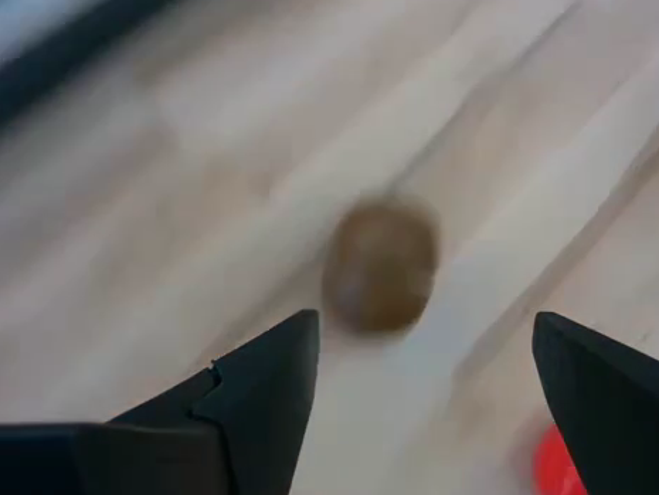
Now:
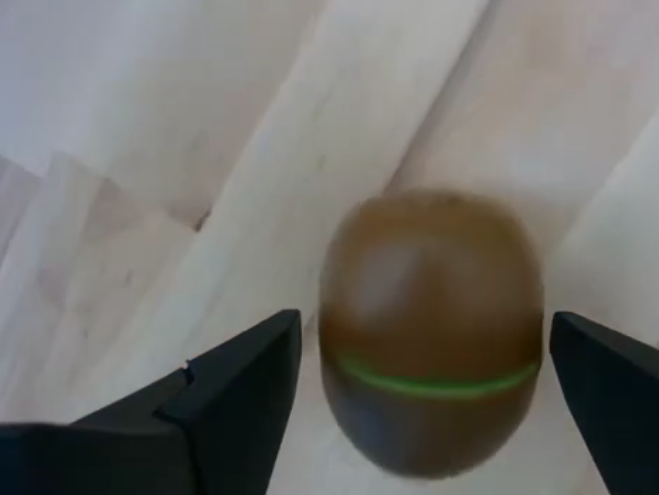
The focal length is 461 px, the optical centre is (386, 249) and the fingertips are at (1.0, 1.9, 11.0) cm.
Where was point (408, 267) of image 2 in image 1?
[370, 260]
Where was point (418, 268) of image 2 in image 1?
[376, 261]
